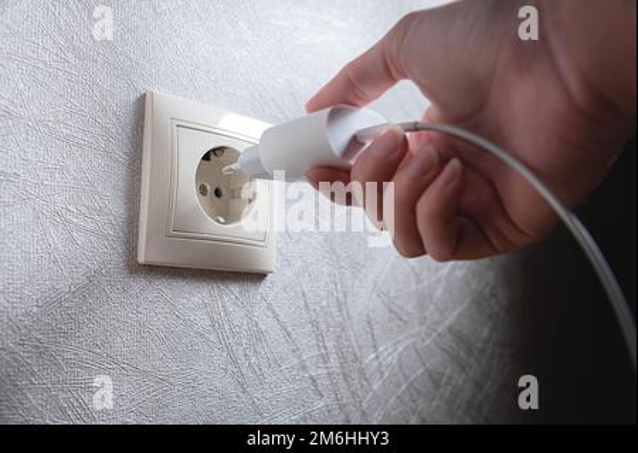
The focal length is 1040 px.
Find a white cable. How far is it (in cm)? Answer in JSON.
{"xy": [562, 212], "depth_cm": 40.0}
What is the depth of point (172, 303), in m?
0.508
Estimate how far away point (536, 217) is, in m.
0.485
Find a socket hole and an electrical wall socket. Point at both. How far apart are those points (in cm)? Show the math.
Socket hole: at (223, 186), depth: about 52.9 cm
Electrical wall socket: at (202, 190), depth: about 51.9 cm
Difference across the image: about 1.0 cm
Depth difference = 52.9 - 51.9 = 1.0 cm
Straight-line distance = sqrt(difference across the image^2 + depth difference^2) = sqrt(1.0^2 + 1.0^2) = 1.4 cm
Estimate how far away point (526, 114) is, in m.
0.473
